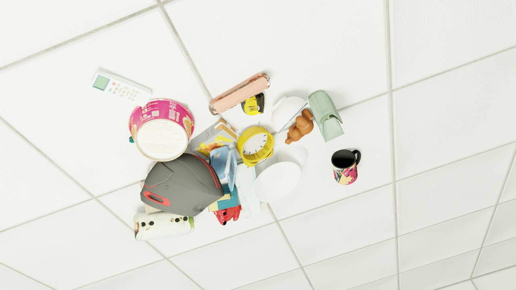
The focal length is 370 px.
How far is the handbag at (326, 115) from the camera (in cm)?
105.7
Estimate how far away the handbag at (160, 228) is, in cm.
127.8
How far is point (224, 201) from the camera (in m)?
1.216
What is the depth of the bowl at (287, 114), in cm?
103.8
